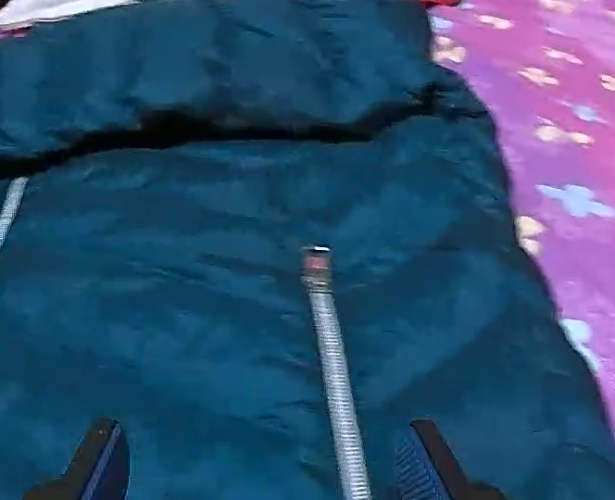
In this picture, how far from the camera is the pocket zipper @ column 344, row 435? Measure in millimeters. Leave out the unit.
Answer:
183
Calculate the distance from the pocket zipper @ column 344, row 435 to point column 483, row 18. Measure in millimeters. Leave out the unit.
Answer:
529
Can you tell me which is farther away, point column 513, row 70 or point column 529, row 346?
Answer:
point column 513, row 70
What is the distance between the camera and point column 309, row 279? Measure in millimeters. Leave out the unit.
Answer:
236
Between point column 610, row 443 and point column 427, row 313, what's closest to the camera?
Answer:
point column 610, row 443
